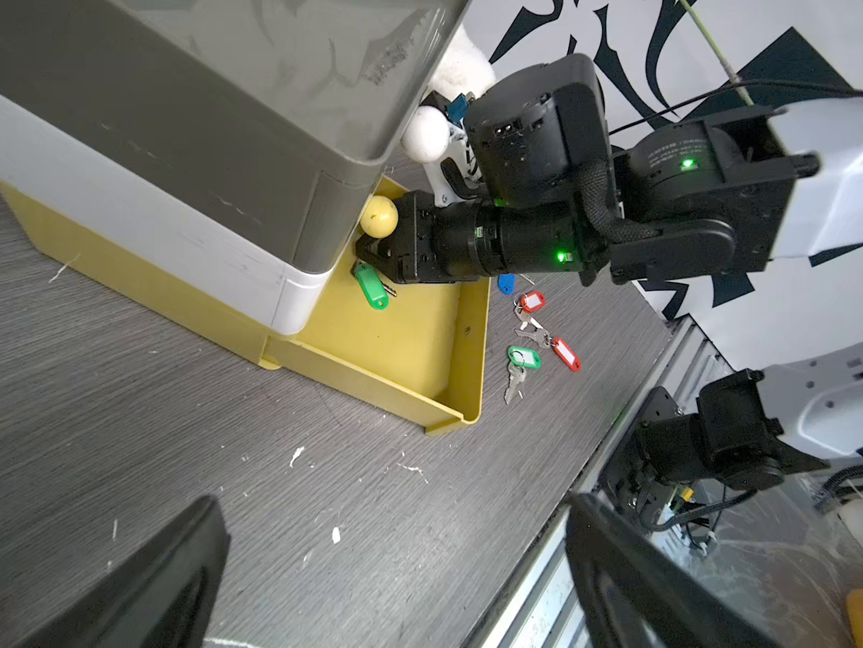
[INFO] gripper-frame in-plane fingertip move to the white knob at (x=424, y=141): right 2.2 cm; up 7.5 cm
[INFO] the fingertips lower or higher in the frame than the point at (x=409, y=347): lower
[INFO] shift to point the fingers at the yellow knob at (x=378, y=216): left 0.8 cm; up 2.7 cm
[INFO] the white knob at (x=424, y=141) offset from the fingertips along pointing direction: 18.5 cm
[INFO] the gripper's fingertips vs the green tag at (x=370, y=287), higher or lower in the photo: lower
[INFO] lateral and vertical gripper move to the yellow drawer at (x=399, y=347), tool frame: right 1.1 cm; down 10.3 cm
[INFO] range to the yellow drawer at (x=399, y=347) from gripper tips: 26.4 cm
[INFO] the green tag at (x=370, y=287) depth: 35.8 cm
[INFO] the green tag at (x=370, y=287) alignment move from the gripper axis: left 1.8 cm; down 5.3 cm
